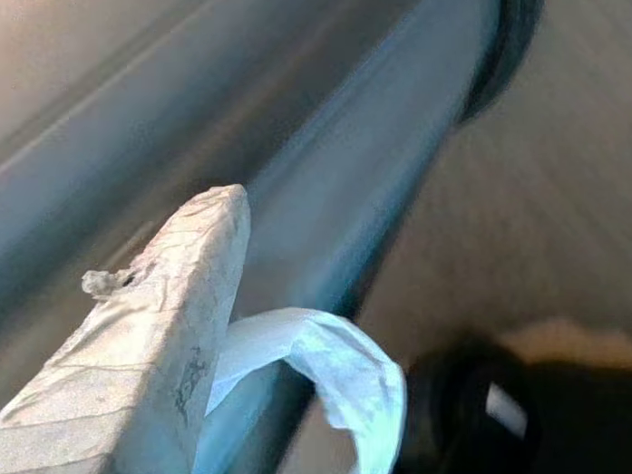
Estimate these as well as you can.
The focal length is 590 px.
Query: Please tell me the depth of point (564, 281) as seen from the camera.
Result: About 43 centimeters
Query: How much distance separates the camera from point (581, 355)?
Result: About 47 centimeters
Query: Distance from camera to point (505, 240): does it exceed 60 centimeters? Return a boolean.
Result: False
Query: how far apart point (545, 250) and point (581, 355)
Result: About 12 centimeters
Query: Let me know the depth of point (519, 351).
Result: About 52 centimeters
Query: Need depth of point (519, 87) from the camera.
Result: About 34 centimeters
